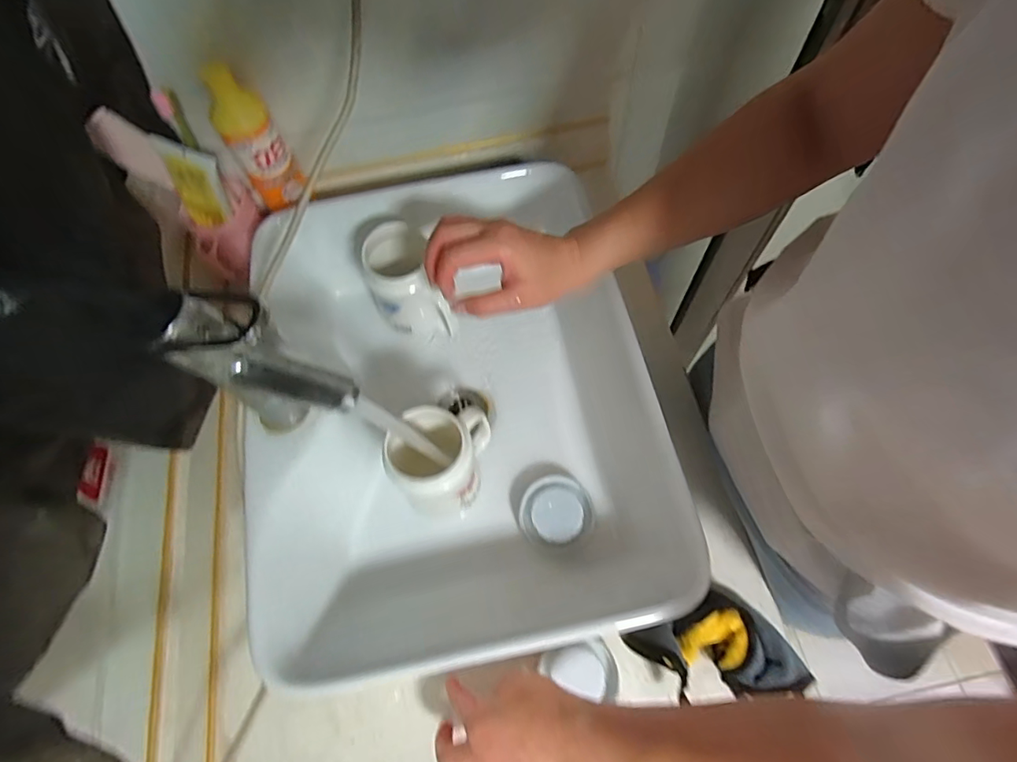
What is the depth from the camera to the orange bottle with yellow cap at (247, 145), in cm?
57.5
